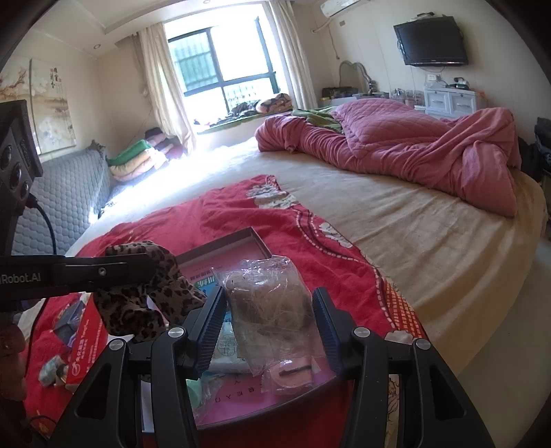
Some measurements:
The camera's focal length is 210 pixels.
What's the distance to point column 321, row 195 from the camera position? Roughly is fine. 51 centimetres
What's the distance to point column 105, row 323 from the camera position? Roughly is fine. 9 centimetres
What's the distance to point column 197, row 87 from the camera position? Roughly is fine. 275 centimetres
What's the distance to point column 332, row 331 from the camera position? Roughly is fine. 8 centimetres
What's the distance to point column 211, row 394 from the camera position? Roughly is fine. 17 centimetres
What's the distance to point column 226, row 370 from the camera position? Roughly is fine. 18 centimetres
